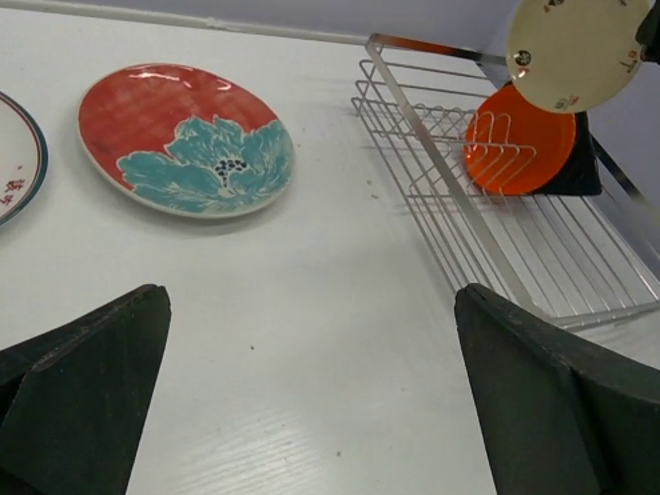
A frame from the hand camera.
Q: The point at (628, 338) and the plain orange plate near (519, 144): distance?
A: Around 0.276 metres.
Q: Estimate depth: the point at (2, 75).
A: I'd estimate 0.503 metres.
